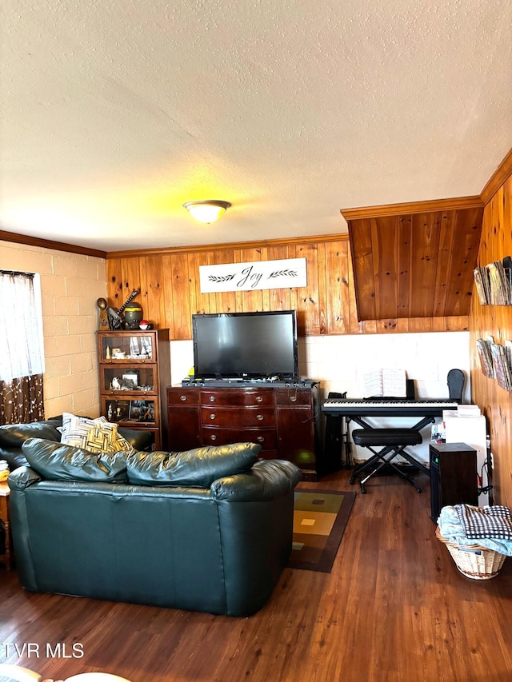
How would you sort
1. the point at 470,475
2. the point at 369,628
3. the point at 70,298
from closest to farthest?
the point at 369,628 → the point at 470,475 → the point at 70,298

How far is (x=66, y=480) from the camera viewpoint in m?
2.88

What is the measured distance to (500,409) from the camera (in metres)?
3.54

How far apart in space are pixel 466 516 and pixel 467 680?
1.03 metres

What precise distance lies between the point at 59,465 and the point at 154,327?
306cm

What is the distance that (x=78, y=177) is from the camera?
9.50ft

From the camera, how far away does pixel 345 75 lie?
69.5 inches

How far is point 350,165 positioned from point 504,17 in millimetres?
1391

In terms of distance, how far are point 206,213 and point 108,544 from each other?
219 centimetres

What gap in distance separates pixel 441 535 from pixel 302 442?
2.02 meters

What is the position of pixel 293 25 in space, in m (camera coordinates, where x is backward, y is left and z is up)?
(-1.45, -0.11, 0.90)

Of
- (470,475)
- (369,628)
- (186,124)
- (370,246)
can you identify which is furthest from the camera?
(370,246)

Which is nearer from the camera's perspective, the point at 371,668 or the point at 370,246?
the point at 371,668

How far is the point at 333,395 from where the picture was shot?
5312 mm

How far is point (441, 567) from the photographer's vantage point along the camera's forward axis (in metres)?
3.16

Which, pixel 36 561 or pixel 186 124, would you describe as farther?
pixel 36 561

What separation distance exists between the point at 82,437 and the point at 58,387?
1.13 m

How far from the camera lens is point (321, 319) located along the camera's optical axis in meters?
5.39

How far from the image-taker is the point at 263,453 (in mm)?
5117

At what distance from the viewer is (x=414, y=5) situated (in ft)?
4.53

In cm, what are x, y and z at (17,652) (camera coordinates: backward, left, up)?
(-245, 115, -150)

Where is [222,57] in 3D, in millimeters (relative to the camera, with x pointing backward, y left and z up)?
(-1622, 108, 902)

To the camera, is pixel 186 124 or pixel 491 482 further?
pixel 491 482
